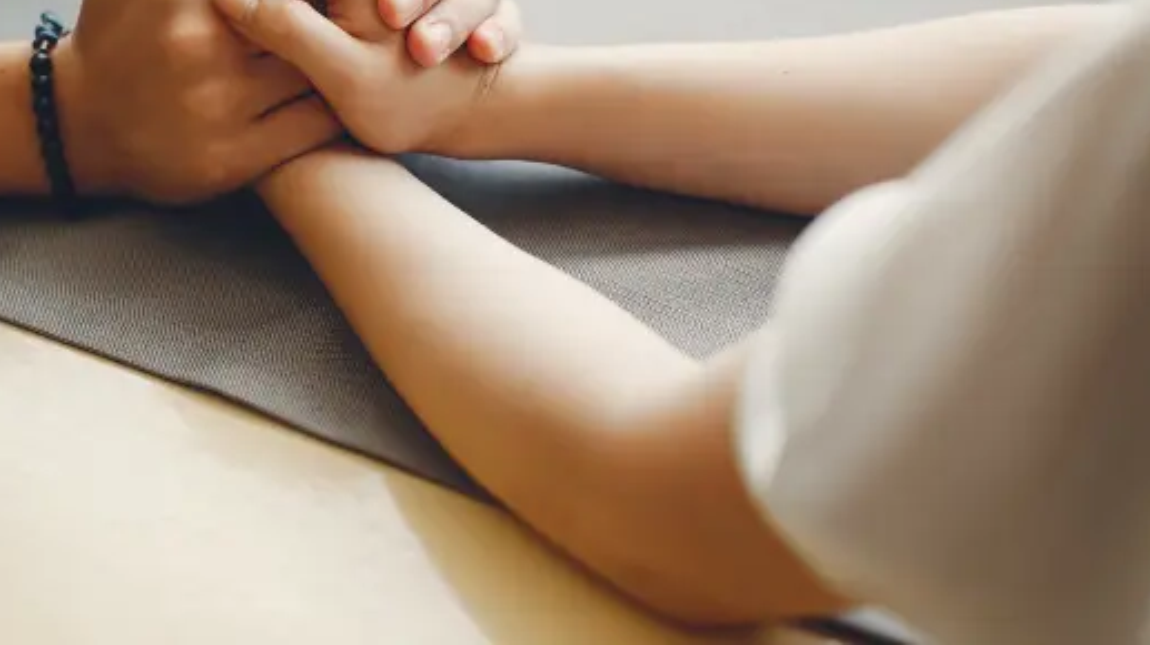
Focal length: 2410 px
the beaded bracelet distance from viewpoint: 90 cm
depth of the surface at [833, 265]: 64 cm
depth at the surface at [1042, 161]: 61 cm
